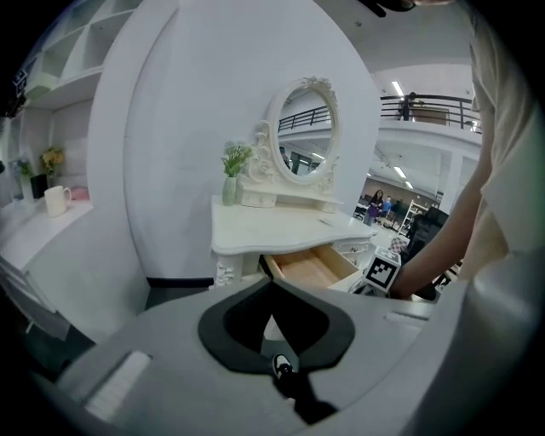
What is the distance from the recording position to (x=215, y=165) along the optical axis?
2.055 feet

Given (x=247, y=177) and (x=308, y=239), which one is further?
(x=247, y=177)

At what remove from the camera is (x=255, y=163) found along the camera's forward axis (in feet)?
2.15

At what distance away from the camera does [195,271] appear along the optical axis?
845 millimetres

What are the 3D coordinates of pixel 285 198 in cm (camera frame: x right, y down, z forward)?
(7.4, -11.1, 77.9)

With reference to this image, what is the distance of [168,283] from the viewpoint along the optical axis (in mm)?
773

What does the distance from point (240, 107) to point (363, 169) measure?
125.8 centimetres

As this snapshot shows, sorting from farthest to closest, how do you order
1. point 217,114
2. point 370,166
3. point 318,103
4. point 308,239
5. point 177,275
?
point 370,166 → point 177,275 → point 318,103 → point 217,114 → point 308,239

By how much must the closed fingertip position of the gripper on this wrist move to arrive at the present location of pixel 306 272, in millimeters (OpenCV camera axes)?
(123, 173, 371)

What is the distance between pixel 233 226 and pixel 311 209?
576mm

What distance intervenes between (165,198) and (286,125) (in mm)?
818

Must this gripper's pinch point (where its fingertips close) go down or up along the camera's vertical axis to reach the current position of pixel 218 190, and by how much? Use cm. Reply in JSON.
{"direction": "up", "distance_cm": 20.4}

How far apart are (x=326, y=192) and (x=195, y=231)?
0.98 metres

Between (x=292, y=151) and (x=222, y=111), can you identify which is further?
(x=292, y=151)

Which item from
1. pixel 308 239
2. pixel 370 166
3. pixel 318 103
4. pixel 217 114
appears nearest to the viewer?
pixel 308 239

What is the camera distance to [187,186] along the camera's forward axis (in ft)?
2.01

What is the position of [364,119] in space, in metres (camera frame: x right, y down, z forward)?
(0.847, -0.913, 0.876)

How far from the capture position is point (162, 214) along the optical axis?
1.975 ft

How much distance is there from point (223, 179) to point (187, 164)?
0.21m

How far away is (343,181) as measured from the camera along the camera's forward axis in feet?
3.42

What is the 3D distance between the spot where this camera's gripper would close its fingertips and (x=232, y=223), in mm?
358

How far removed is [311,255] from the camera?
1.960 feet

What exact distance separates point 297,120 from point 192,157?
663mm

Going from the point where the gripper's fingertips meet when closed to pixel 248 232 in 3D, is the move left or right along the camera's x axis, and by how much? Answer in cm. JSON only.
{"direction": "left", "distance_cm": 9.0}

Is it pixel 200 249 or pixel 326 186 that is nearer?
pixel 200 249

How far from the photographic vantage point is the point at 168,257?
0.71 m

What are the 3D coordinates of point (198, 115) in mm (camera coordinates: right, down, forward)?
(-371, -505, 482)
